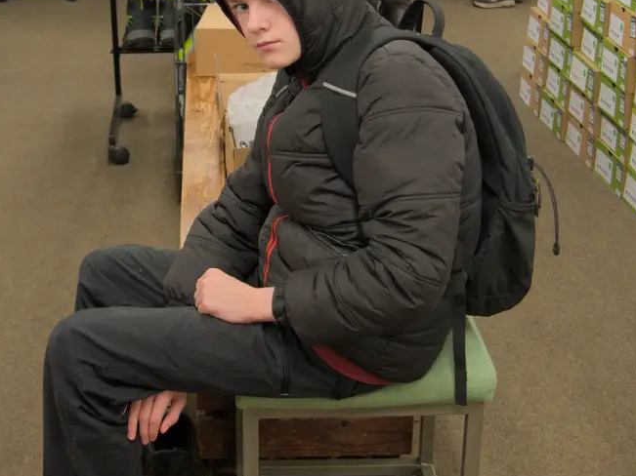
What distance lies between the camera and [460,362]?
2.06 m

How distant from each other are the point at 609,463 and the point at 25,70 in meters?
3.60

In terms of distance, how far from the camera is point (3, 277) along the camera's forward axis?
3.48 metres

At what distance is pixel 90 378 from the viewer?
198 centimetres

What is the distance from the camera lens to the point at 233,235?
2.19m

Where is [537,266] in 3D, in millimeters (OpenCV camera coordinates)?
(665, 84, 3609)

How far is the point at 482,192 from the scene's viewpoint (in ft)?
6.30

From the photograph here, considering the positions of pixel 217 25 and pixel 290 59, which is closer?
pixel 290 59

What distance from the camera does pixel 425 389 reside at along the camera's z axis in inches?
80.9

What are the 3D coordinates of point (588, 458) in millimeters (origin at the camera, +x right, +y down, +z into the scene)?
(610, 497, 2737)

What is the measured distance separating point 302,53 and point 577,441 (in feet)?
4.43

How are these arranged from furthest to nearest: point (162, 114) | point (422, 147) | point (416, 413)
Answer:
1. point (162, 114)
2. point (416, 413)
3. point (422, 147)

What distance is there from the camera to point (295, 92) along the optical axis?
2004 mm

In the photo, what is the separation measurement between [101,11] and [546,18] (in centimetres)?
268

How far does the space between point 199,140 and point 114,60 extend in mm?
1490

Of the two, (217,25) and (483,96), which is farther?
(217,25)

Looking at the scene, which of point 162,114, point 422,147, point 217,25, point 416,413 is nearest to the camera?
point 422,147

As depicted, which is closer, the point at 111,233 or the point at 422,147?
the point at 422,147

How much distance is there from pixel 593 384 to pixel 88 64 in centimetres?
327

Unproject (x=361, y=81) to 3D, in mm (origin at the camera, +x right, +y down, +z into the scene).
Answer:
(69, -247, 1829)

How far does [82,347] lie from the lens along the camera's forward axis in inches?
77.8

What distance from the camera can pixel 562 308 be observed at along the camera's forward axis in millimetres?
3387

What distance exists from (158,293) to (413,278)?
0.64 metres
